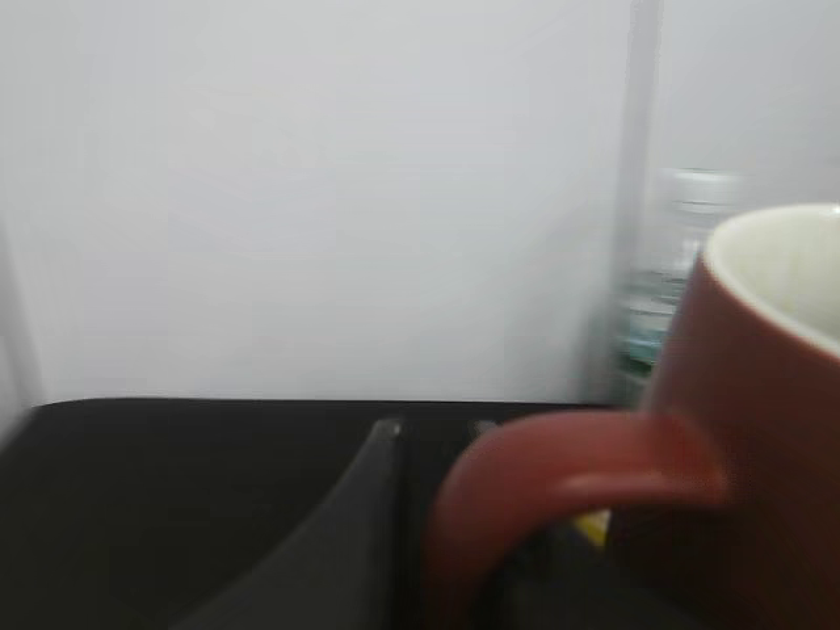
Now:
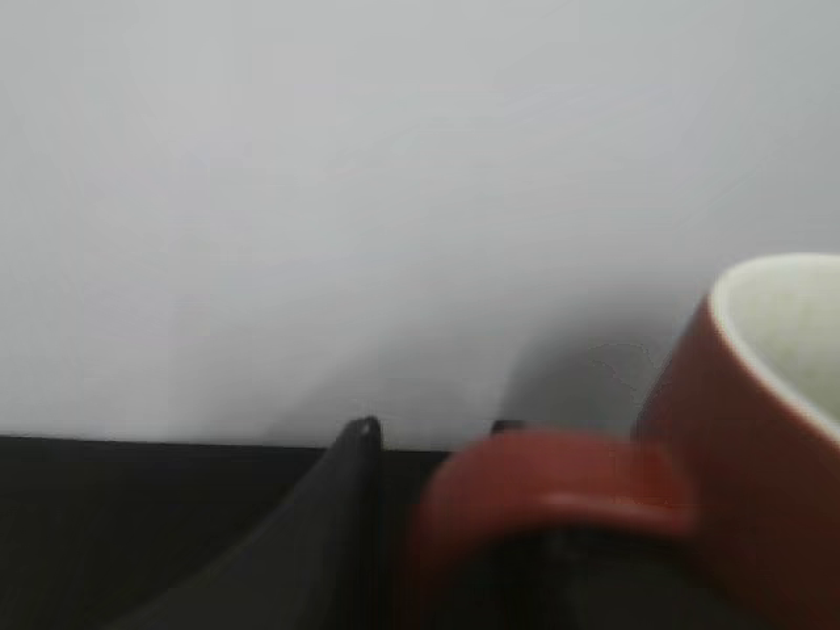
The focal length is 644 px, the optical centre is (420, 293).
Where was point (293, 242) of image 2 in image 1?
[286, 319]
